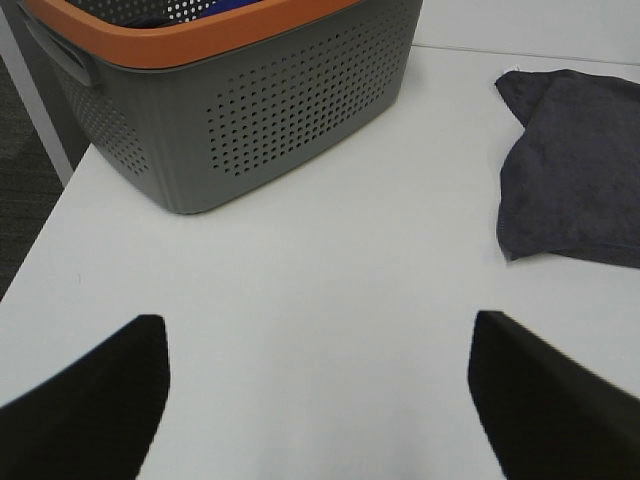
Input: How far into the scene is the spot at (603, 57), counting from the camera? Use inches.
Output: I'd say 28.1 inches.
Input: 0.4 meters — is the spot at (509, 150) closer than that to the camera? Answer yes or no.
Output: No
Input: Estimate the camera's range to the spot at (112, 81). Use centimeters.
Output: 36.2 centimeters or so.
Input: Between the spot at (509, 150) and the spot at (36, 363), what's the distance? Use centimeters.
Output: I'd say 50.6 centimeters.
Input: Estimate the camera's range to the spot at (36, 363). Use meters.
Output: 0.372 meters.
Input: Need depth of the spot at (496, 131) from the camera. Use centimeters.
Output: It's 58.7 centimeters away.
